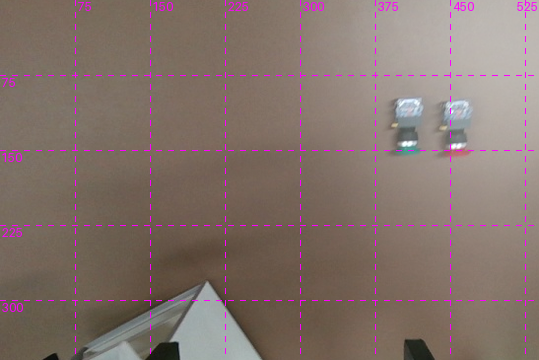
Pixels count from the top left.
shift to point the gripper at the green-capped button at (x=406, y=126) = right: 139 millimetres / up: 130 millimetres
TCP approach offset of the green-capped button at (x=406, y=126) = 386 millimetres
